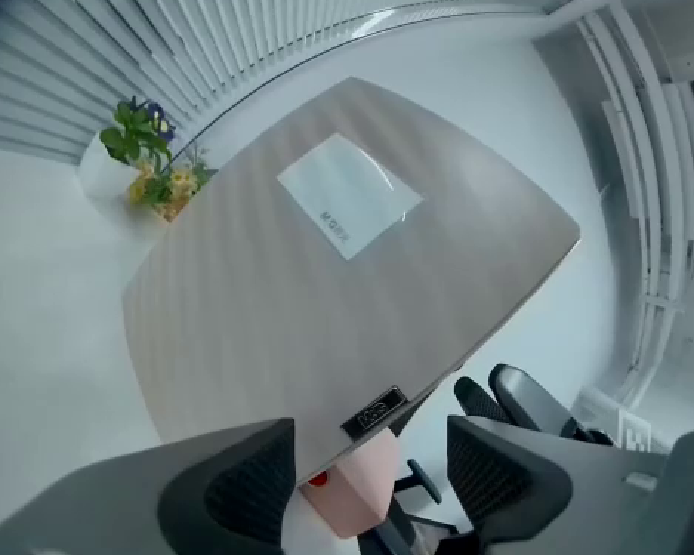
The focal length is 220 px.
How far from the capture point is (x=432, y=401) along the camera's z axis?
92.8cm

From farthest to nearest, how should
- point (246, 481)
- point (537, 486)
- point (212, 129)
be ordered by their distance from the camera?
1. point (212, 129)
2. point (246, 481)
3. point (537, 486)

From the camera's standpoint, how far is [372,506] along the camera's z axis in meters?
0.151

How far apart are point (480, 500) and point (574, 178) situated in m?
1.722

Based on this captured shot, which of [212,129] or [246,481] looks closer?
[246,481]

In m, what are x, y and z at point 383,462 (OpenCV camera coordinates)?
(0.042, 0.247, 0.235)

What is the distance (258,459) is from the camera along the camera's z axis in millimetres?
55

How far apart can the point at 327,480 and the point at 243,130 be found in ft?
2.361

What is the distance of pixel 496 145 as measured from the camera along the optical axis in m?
0.809

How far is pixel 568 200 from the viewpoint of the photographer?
91.5 centimetres

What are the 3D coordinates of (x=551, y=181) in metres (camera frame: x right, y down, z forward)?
(1.065, -0.568, 0.878)

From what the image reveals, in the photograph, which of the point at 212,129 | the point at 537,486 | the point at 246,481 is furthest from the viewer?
the point at 212,129

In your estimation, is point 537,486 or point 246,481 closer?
point 537,486

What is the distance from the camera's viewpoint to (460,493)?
0.185ft

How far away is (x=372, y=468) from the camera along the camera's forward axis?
0.689 feet

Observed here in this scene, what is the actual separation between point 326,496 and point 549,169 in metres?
1.544

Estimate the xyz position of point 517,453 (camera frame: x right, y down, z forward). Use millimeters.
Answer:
(45, 48, 38)

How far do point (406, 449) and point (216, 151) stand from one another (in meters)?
1.365

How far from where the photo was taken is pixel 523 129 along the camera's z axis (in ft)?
2.666

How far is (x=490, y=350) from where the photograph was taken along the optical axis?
3.119 feet

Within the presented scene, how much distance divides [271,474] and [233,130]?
659 millimetres

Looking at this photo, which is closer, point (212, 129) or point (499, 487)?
point (499, 487)
